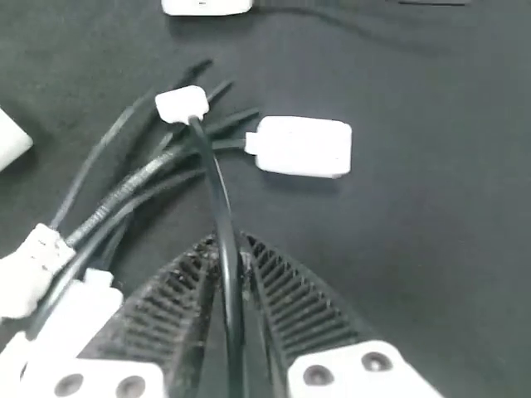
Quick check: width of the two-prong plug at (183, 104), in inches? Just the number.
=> 1.0
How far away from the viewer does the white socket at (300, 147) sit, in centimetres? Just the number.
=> 20.5
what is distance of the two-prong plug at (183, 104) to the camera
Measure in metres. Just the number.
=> 0.189
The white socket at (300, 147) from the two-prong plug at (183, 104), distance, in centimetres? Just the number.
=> 6.5
